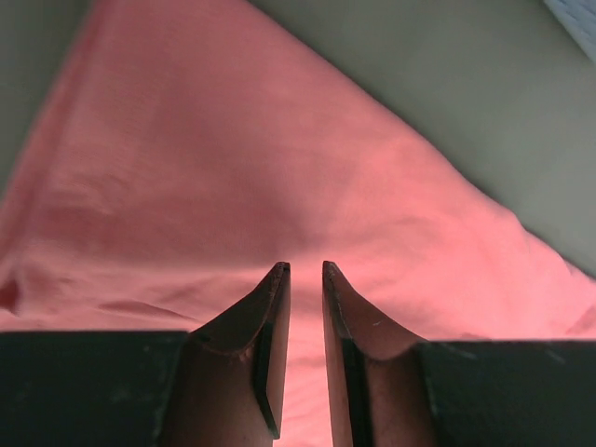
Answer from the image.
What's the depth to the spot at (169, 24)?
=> 10.5cm
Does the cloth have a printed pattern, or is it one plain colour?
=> The cloth is a plain pinkish red with no printed pattern.
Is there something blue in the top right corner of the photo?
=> Yes, a bit of something blue
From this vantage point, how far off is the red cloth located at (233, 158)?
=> 13.5cm
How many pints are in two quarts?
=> Four pints
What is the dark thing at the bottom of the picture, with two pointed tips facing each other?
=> A robot gripper
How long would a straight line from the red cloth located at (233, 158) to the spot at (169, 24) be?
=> 4.7cm
